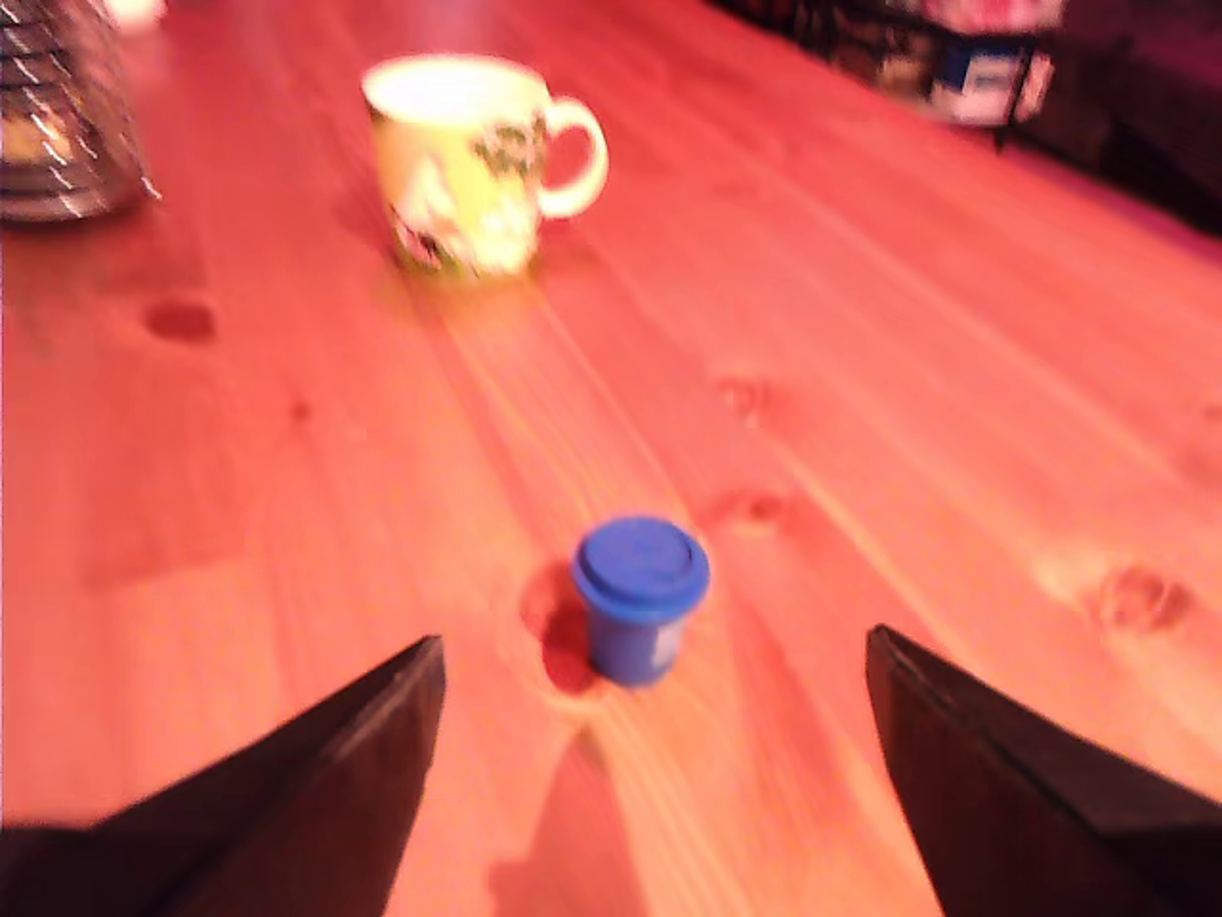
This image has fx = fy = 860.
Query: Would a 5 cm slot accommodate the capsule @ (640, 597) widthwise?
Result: yep
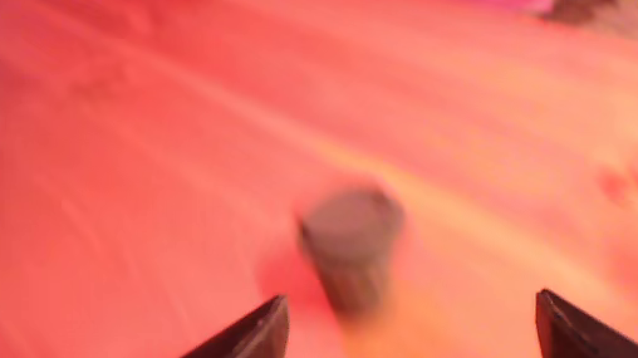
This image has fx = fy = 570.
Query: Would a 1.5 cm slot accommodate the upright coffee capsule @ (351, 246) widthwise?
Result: nope
